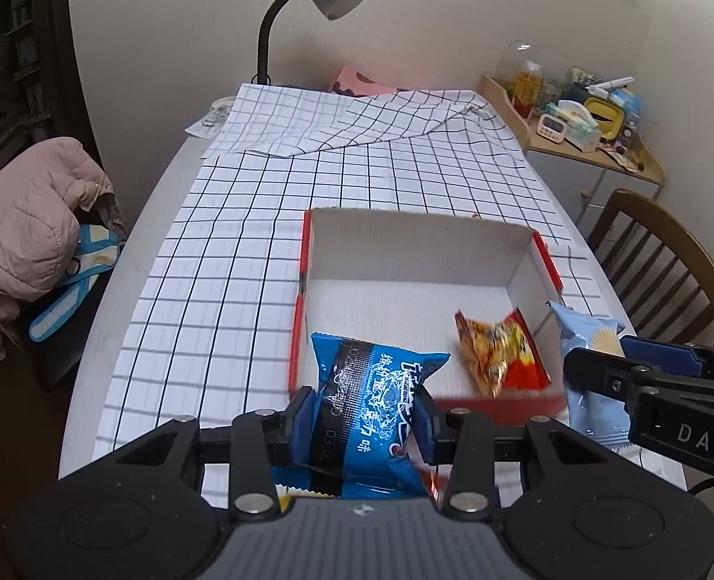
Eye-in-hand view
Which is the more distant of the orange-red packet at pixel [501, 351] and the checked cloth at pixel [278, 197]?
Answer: The checked cloth
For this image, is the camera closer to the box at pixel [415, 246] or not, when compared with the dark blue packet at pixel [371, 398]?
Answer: Nope
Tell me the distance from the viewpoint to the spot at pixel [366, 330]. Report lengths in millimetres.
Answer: 423 mm
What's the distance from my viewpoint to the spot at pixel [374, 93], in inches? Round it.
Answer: 35 in
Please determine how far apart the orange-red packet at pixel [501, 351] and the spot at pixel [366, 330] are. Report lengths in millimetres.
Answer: 155 mm
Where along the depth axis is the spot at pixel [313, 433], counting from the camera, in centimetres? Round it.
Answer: 13 cm
